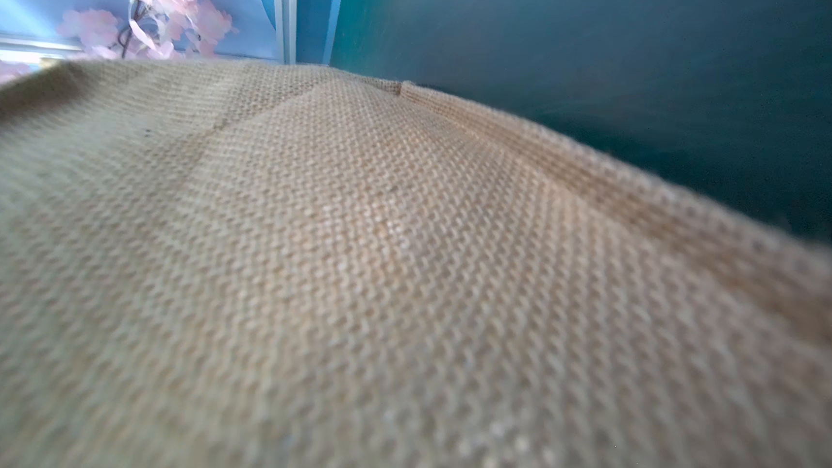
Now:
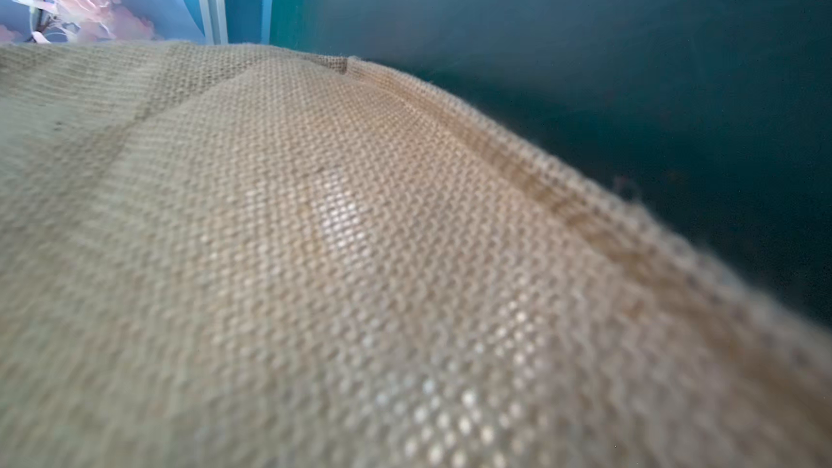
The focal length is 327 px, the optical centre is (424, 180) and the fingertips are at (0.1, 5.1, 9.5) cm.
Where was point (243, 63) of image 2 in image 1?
[310, 82]
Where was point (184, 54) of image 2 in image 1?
[257, 72]
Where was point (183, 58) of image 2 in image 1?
[256, 76]
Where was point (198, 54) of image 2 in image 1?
[269, 72]
